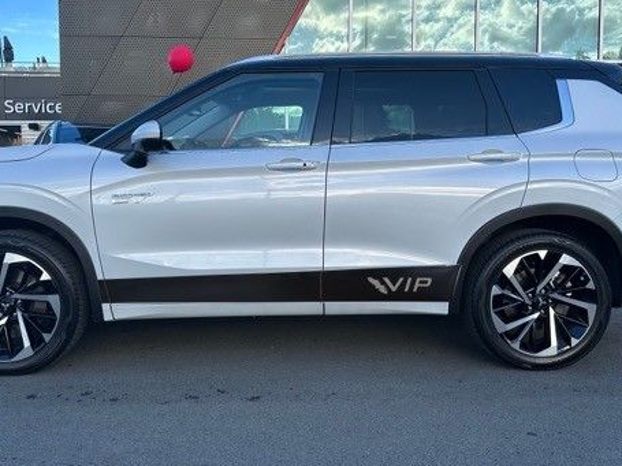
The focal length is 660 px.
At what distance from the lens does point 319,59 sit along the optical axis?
13.6 ft

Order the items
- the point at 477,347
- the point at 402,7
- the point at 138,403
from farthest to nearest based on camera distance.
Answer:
the point at 402,7 > the point at 477,347 > the point at 138,403

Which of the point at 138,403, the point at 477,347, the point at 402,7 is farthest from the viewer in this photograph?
the point at 402,7

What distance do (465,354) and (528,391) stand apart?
26.4 inches

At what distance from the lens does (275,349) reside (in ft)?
14.9

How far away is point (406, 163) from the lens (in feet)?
12.9

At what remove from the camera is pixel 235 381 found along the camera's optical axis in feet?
13.0

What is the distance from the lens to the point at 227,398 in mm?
3719

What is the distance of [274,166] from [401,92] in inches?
37.9

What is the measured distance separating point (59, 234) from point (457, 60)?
2660 millimetres

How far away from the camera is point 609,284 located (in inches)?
162

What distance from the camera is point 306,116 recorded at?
13.2ft

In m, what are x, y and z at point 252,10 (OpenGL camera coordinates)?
(-1.34, 5.06, -15.01)

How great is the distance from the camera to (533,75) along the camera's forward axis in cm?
423

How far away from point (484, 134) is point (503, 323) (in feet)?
3.76

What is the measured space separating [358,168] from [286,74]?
2.56 ft

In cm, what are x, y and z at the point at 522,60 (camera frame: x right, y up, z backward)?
(134, 109, -427)

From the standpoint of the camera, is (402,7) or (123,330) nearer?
(123,330)

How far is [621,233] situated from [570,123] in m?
0.72

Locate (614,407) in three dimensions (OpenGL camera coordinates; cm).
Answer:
(163, -94, -366)

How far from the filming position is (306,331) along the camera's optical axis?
16.2ft

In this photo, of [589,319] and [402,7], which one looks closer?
[589,319]

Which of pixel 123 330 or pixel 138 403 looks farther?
pixel 123 330
